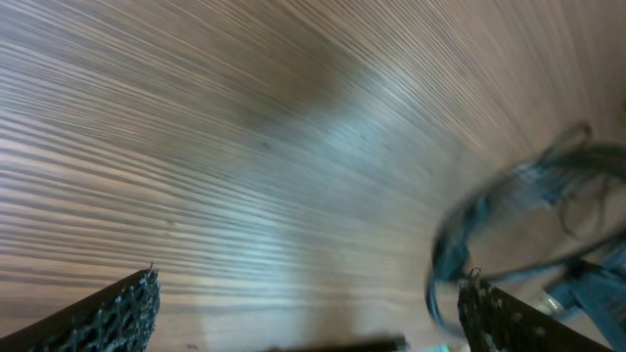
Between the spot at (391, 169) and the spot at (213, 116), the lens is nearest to the spot at (213, 116).
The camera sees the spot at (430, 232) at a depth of 423 mm.
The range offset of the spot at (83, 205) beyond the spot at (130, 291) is 117 mm.
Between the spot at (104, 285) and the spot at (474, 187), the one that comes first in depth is the spot at (104, 285).
